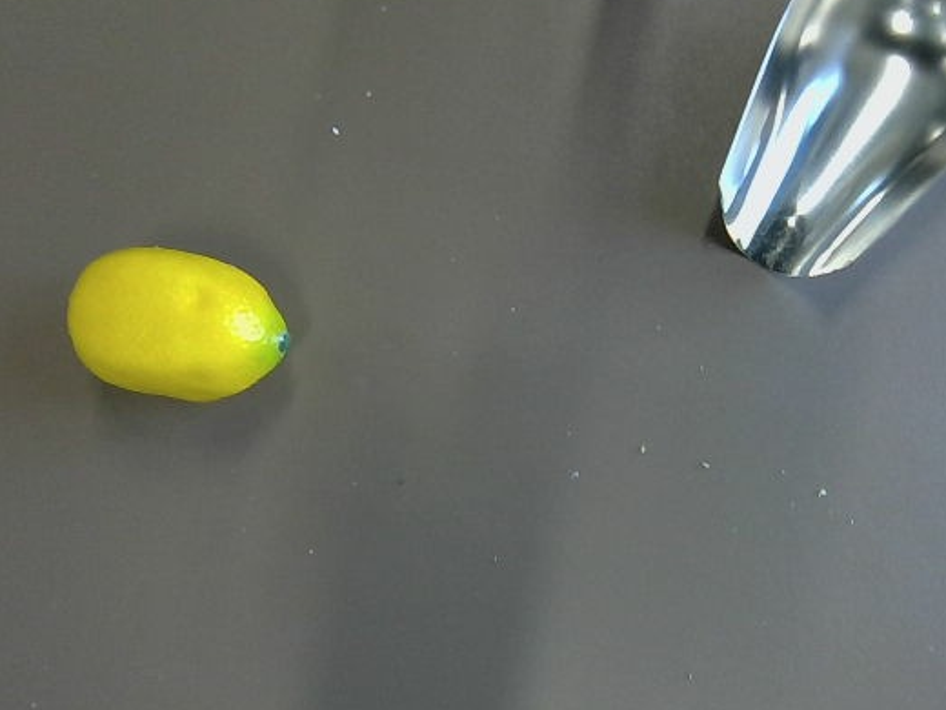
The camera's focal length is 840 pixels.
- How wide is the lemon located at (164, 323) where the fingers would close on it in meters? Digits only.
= 0.060
